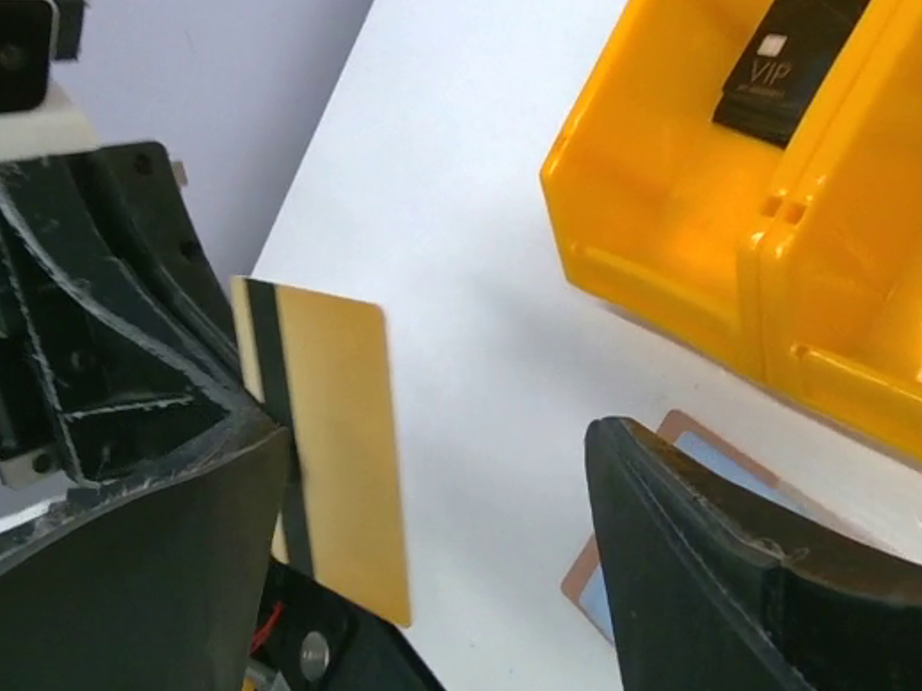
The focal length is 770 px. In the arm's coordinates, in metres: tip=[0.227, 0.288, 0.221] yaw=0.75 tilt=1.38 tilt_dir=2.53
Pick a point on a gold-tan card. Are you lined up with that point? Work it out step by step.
Gold-tan card: pixel (311, 336)
Where the gripper would land, going straight down: (856, 538)
Offset right in the picture ≈ -0.037 m
Offset up in the picture ≈ 0.028 m
Picture right, in the arm's axes = (cos(yaw), sin(yaw)) = (cos(0.75), sin(0.75)) = (0.732, 0.682)
Picture up, in the arm's axes = (-sin(yaw), cos(yaw)) = (-0.682, 0.732)
Move = offset right × picture right + offset up × picture up = -0.037 × (0.732, 0.682) + 0.028 × (-0.682, 0.732) = (-0.046, -0.005) m
New position = tip + move = (0.227, 0.288) + (-0.046, -0.005) = (0.181, 0.283) m
Length of the move = √((-0.046)² + (-0.005)²) = 0.046 m
Lined up (within 0.02 m)? 0.046 ≥ 0.02, so no
